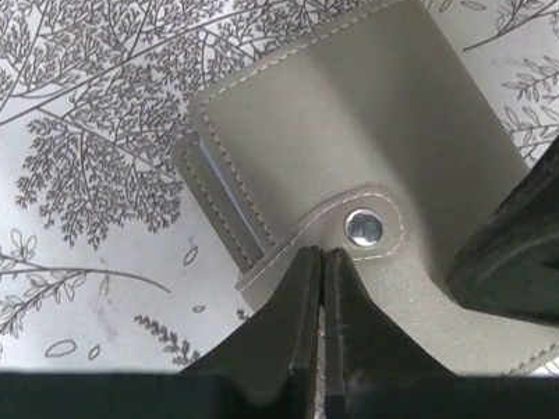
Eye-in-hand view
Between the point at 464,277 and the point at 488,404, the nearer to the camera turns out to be the point at 488,404.
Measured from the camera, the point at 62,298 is 17.3 centimetres away.
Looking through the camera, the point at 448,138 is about 15.7 centimetres away.
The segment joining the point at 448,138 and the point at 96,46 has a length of 10.3 centimetres.
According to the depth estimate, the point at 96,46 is 17.6 centimetres from the camera.
